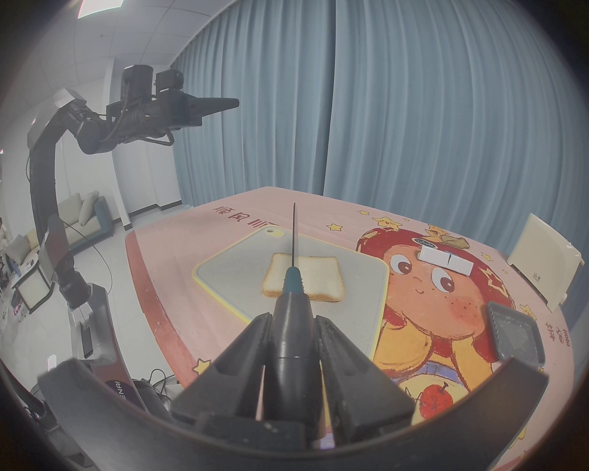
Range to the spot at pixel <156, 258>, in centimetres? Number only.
23.5
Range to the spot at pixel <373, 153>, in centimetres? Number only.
82.6
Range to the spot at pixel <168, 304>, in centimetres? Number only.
15.9
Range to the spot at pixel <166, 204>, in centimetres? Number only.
260.1
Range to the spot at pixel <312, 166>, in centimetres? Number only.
101.9
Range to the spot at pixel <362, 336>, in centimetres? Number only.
13.8
